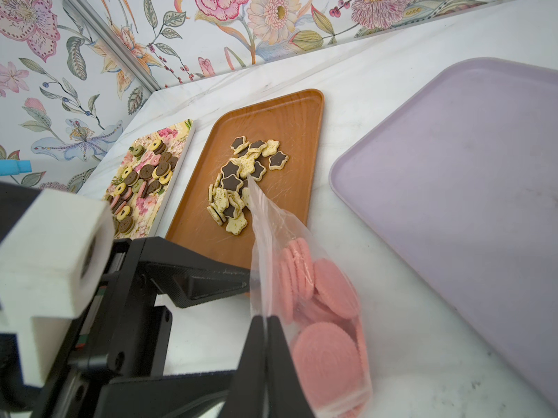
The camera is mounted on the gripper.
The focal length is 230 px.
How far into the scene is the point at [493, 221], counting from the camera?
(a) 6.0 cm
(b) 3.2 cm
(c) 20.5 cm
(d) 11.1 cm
c
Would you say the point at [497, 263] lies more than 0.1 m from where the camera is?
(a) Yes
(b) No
a
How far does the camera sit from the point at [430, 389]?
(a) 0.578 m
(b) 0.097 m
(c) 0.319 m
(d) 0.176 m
d
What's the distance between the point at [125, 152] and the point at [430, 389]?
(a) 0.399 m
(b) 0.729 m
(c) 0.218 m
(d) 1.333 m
b
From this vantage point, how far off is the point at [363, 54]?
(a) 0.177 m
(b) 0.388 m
b
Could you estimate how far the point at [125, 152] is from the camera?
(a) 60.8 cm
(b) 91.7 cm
a
